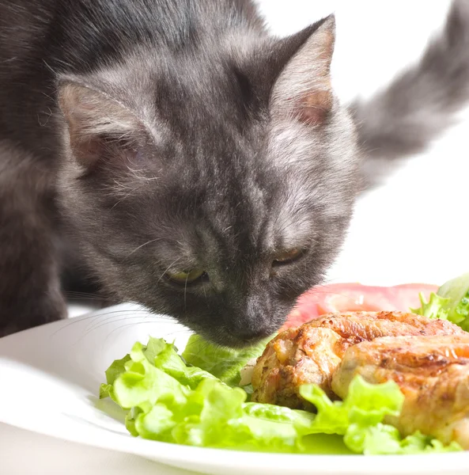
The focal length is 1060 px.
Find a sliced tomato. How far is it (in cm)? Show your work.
Position in the image: (357, 299)
Edge pixels: (295, 307), (437, 288)
Apparent size = √((437 - 295)² + (307 - 288)²) = 143 px
Physical size ≈ 5.8 cm
Depth = focal length × physical size / apparent size = 1060 × 5.8 / 143 = 43.0 cm
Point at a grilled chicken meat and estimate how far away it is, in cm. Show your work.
Position in the image: (329, 350)
Edge pixels: (251, 381), (448, 321)
Apparent size = √((448 - 251)² + (381 - 321)²) = 206 px
Physical size ≈ 6.5 cm
Depth = focal length × physical size / apparent size = 1060 × 6.5 / 206 = 33.4 cm
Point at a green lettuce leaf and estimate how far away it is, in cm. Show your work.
Position in the image: (243, 421)
Edge pixels: (104, 386), (455, 446)
Apparent size = √((455 - 104)² + (446 - 386)²) = 356 px
Physical size ≈ 10.0 cm
Depth = focal length × physical size / apparent size = 1060 × 10.0 / 356 = 29.8 cm
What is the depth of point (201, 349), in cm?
37.9
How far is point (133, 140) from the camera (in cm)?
35.3
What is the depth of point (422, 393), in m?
0.29
